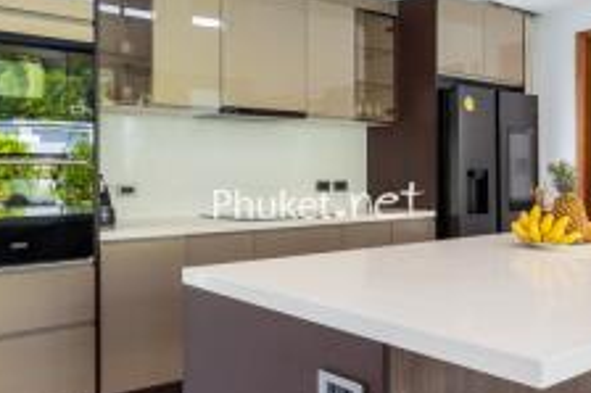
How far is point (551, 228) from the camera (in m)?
2.160
